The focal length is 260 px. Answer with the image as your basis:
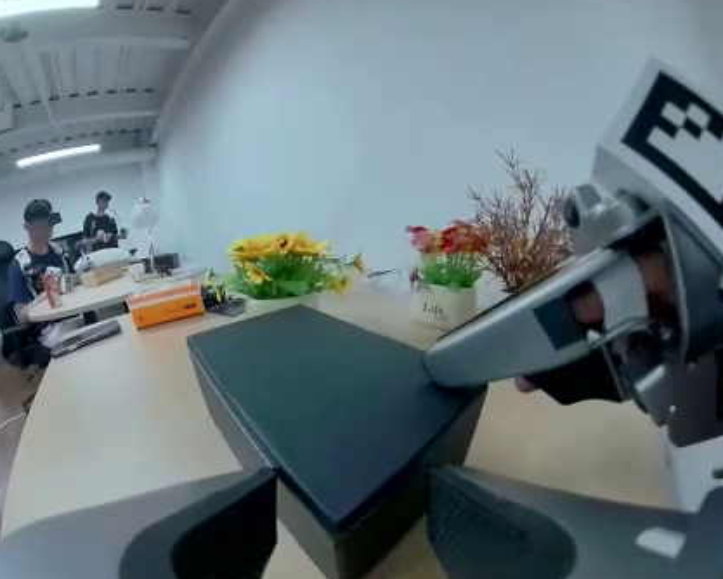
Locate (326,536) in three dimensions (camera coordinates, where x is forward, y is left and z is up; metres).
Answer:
(0.065, 0.012, -0.085)

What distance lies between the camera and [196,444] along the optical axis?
0.188 m

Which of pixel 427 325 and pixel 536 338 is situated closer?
pixel 536 338

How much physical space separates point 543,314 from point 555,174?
71.3cm

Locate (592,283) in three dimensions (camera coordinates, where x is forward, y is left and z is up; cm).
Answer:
(8.2, -8.7, 0.6)

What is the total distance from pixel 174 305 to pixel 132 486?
438 millimetres

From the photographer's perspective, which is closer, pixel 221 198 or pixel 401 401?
pixel 401 401

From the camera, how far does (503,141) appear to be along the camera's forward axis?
652mm

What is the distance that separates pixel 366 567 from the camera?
0.287ft

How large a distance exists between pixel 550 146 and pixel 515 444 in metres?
0.724

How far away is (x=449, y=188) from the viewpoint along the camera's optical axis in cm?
78.6

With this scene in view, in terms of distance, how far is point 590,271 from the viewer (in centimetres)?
8.2

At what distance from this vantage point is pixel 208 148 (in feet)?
6.657

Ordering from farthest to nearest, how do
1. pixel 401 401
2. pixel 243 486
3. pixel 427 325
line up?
1. pixel 427 325
2. pixel 401 401
3. pixel 243 486

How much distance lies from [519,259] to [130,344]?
0.701 metres

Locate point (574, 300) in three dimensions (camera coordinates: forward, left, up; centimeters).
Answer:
(8.6, -8.2, -0.1)

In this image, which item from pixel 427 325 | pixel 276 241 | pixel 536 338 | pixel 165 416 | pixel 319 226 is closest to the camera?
pixel 536 338

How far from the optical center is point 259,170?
1.517m

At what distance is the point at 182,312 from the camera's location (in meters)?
0.509

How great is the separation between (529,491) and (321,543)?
0.081m

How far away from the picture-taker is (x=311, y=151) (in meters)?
1.182

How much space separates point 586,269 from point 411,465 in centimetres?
10.3

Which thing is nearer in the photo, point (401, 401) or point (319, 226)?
point (401, 401)
